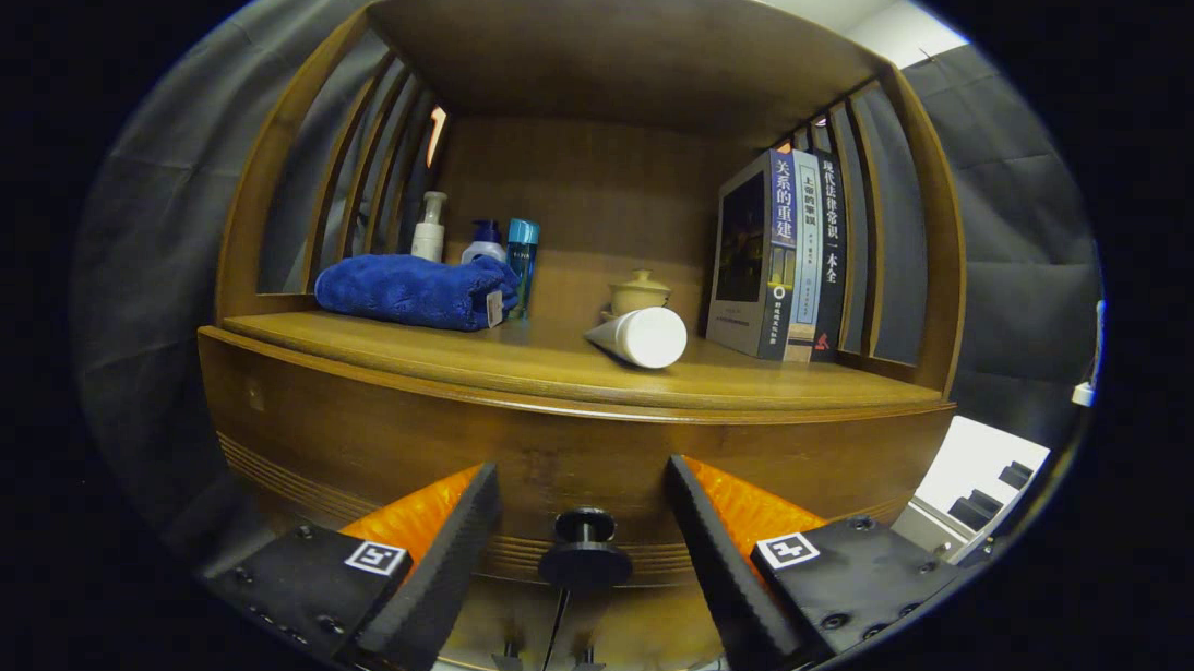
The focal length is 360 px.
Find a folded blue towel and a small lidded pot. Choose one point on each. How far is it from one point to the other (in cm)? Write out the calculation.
Folded blue towel: pixel (416, 289), depth ≈ 26.7 cm
Small lidded pot: pixel (637, 294), depth ≈ 43.6 cm
Difference in the image plane ≈ 20.3 cm
Depth difference = 43.6 - 26.7 = 16.9 cm
Total distance = √(difference in the image plane² + depth difference²) = √(20.3² + 16.9²) = 26.4 cm
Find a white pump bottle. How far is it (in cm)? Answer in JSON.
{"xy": [430, 228], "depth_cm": 47.2}
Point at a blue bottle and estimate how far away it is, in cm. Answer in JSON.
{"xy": [522, 258], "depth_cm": 47.4}
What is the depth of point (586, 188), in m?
0.512
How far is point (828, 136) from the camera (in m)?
0.308
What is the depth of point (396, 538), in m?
0.078
